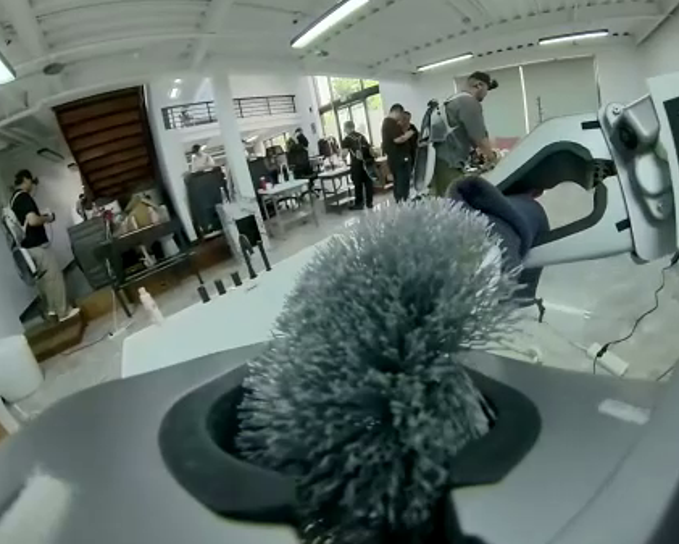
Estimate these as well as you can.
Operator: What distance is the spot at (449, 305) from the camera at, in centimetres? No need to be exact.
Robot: It's 7 centimetres away.
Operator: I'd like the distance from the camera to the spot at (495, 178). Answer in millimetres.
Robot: 141 millimetres or so.
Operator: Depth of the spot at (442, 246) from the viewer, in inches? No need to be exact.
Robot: It's roughly 3 inches from the lens.
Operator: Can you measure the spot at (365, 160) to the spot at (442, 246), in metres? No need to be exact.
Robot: Around 3.91 metres, point to point.
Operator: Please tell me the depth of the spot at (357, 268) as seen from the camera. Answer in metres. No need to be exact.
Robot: 0.08 metres or so.
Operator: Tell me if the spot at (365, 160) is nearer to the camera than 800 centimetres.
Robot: yes
